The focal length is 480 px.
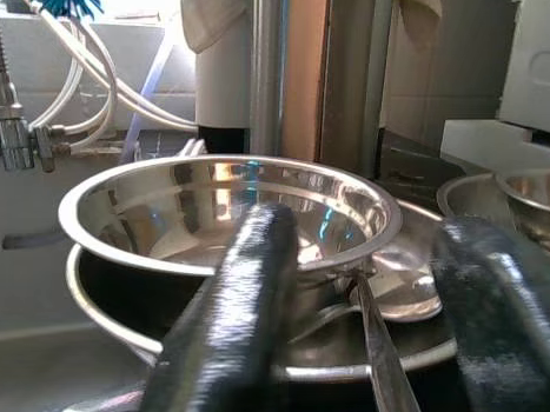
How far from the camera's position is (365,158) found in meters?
0.397

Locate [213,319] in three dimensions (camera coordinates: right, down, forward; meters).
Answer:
(-0.008, 0.015, 0.063)

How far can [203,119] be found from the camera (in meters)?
0.481

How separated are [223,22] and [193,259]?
0.289 meters

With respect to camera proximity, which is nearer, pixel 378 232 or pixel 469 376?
pixel 469 376

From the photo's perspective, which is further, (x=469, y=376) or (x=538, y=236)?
(x=538, y=236)

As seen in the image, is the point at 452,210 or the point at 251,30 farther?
the point at 251,30

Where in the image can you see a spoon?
[385,367]

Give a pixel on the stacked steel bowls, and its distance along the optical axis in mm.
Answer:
[226,208], 249 mm

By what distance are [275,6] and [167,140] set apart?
0.716 ft

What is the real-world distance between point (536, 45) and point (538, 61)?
0.060ft

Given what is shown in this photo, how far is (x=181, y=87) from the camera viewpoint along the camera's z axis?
569 mm

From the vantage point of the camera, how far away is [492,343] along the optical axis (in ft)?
0.232

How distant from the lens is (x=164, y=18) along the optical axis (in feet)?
1.852

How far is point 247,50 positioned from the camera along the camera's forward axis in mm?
451

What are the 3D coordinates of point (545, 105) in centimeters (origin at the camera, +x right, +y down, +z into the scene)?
(29.0, -10.8, 48.8)

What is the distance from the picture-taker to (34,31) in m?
0.511

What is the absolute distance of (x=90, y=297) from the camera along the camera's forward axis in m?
0.164

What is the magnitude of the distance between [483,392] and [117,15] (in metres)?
0.592
